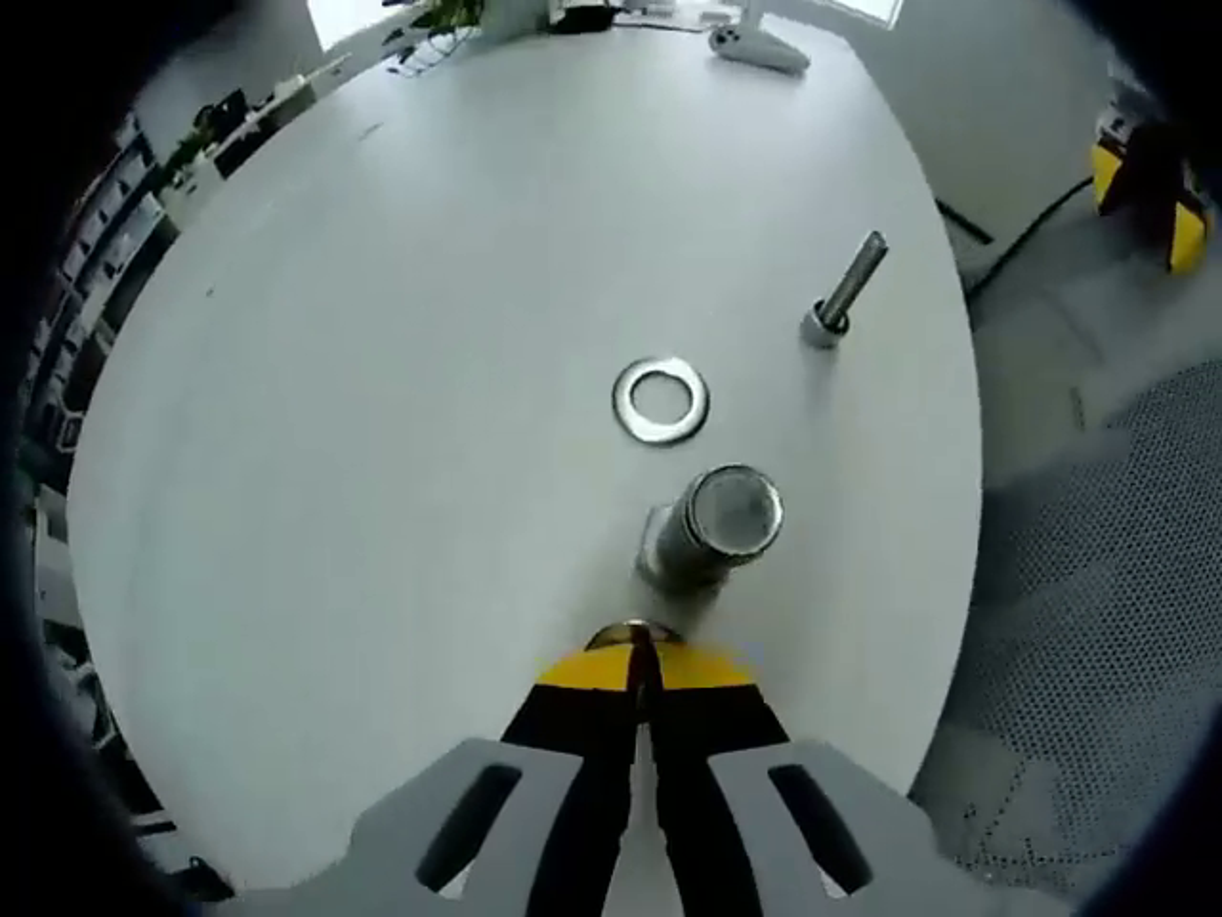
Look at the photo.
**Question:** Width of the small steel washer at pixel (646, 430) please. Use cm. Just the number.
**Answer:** 3.7

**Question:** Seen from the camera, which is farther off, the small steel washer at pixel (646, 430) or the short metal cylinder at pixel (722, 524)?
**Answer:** small steel washer

